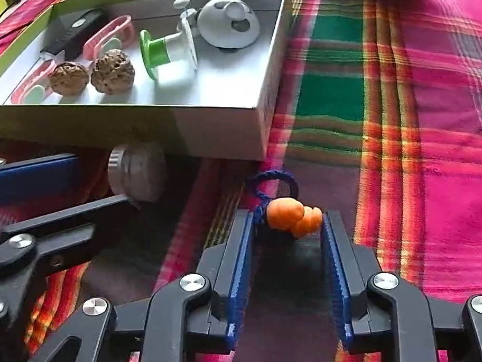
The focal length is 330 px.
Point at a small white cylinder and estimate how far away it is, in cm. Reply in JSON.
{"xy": [139, 172], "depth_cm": 12.5}
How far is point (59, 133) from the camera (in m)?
0.157
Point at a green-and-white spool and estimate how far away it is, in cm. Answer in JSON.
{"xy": [168, 53], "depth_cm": 18.3}
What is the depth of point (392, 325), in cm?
6.3
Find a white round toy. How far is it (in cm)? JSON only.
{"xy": [229, 23], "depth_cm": 20.4}
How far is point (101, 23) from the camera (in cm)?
23.8
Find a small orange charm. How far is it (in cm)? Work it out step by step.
Location: (295, 215)
Edges: (287, 232), (299, 201)
Apparent span = √((299 - 287)² + (232 - 201)²) = 33 px
Actual span ≈ 1.2 cm
Depth = focal length × actual span / apparent span = 330 × 1.2 / 33 = 12.0 cm
